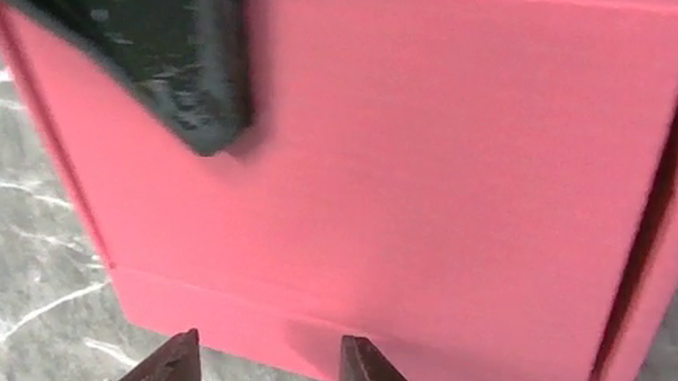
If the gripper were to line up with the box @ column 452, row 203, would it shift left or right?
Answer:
Right.
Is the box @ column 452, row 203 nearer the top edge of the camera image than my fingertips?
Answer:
Yes.
